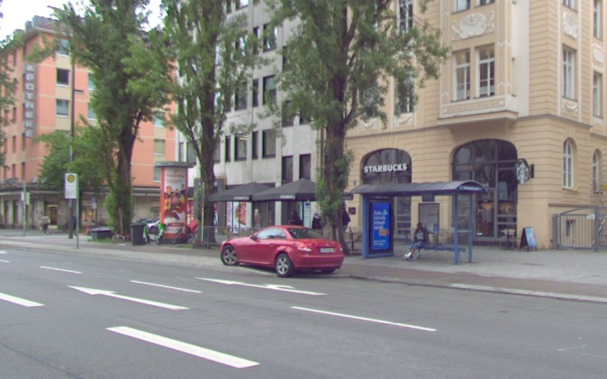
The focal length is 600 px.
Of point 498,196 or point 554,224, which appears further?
point 498,196

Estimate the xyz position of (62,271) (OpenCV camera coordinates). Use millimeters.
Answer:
(-6615, 2246, 17787)

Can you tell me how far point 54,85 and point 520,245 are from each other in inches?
2002

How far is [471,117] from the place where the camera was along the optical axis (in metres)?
25.5

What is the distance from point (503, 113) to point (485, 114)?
2.86ft

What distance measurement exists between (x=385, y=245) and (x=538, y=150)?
8.01 meters

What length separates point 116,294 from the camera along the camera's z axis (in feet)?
40.2

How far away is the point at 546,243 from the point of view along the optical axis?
76.7ft

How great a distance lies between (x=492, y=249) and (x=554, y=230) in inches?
104

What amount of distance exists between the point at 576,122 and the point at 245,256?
54.3ft

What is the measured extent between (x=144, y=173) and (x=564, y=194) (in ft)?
164

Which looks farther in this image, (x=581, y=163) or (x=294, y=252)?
(x=581, y=163)

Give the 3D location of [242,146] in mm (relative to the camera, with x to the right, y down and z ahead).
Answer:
(-4368, -3065, 45505)

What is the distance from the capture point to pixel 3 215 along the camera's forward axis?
69710 mm

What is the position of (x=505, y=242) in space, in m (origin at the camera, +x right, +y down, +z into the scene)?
(8.71, 2.24, 24.84)

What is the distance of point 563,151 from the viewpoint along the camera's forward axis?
2439 centimetres

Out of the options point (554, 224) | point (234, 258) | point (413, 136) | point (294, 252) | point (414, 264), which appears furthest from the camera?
point (413, 136)

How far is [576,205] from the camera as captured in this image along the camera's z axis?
2494 centimetres

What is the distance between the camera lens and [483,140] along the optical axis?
2616 centimetres

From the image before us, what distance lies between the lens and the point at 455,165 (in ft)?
89.7

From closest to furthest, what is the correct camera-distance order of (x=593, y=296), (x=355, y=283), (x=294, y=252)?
1. (x=593, y=296)
2. (x=355, y=283)
3. (x=294, y=252)

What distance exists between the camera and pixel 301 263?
15481 mm

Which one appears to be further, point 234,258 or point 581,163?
point 581,163
